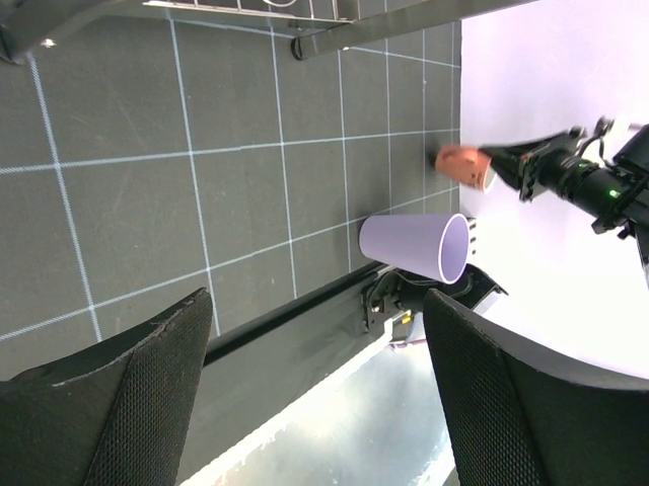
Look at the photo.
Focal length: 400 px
Q1. Depth of point (311,290) from the viewer?
A) 72 cm
B) 49 cm
C) 33 cm
D) 107 cm
A1. B)

Q2. Estimate how far from the lens point (600,359) is.
A) 77 cm
B) 128 cm
A2. A)

Q3. Which is farther from the spot the photo was taken from, point (628,307) or point (124,106)?
A) point (124,106)
B) point (628,307)
A3. B)

